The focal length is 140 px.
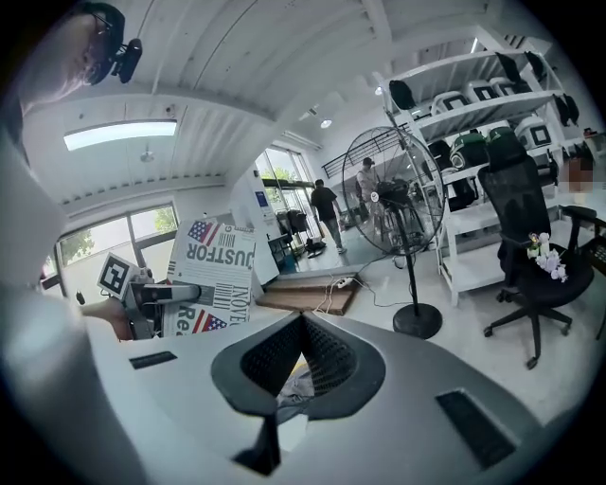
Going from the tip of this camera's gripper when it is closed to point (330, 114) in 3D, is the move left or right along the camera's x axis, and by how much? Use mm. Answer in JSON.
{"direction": "right", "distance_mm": 1303}

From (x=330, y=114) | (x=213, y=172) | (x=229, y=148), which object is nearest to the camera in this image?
(x=229, y=148)

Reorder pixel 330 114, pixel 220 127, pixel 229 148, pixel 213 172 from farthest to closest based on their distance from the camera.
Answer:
pixel 330 114 → pixel 213 172 → pixel 229 148 → pixel 220 127

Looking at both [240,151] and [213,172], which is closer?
[240,151]

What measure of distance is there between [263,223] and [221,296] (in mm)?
3699

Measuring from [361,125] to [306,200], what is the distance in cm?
466.5

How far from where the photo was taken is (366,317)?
1.267 metres

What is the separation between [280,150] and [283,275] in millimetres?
5694

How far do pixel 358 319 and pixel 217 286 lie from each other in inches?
57.83

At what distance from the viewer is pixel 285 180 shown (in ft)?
17.796

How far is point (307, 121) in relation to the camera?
530.1 centimetres

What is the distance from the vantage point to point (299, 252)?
174.87 inches

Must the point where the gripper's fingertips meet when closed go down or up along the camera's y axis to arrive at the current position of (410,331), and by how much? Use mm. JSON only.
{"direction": "down", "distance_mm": 634}

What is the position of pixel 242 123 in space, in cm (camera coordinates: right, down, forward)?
(-92.6, -186.2, 177.4)

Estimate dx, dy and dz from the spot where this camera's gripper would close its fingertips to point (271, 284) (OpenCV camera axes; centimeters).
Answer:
(-64.2, 86.0, 283.2)

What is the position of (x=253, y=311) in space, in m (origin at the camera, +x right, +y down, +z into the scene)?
(-0.888, 1.272, 2.397)

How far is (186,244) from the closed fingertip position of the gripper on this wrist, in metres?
0.276

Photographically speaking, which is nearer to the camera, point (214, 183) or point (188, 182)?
point (188, 182)

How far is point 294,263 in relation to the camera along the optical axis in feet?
11.151

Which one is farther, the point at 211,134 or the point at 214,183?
the point at 214,183

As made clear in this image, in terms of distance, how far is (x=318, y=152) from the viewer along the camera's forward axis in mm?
7204

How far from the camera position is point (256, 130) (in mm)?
1964

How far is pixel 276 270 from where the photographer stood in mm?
3104

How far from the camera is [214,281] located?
9.59 inches

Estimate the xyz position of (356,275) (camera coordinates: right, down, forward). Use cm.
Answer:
(77.1, 47.0, 191.2)

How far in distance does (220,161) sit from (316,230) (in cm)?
457.3

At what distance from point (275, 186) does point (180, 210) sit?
325.3 centimetres
